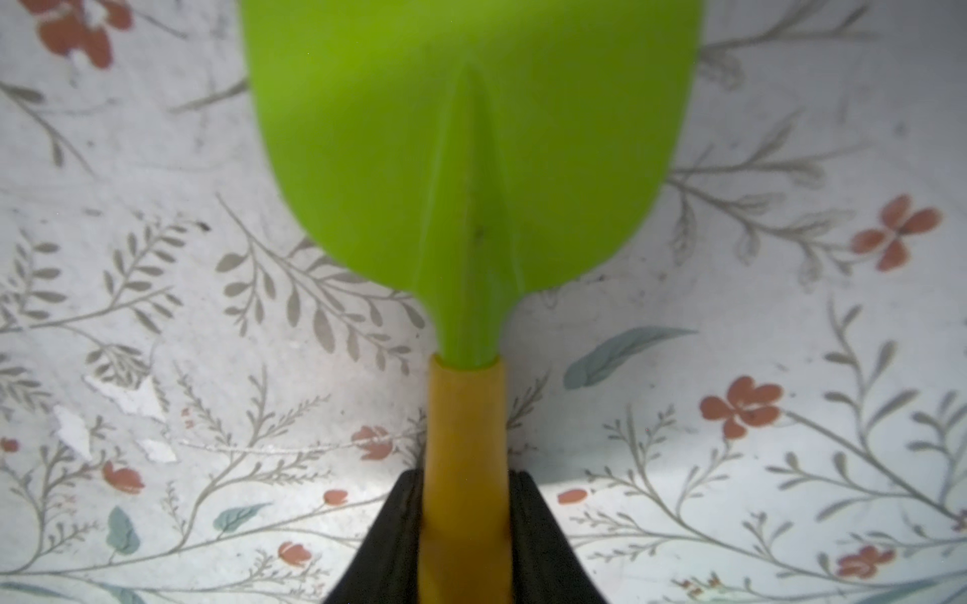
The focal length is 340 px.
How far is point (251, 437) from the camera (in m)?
0.10
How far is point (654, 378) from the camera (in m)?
0.09
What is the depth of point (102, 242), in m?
0.08
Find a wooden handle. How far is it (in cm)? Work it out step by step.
Location: (465, 533)
Opposite edges: (424, 479), (508, 479)
Span in pixels = 508 - 424 = 84 px
True span ≈ 1.9 cm
Depth = focal length * true span / span in pixels = 340 * 1.9 / 84 = 7.7 cm
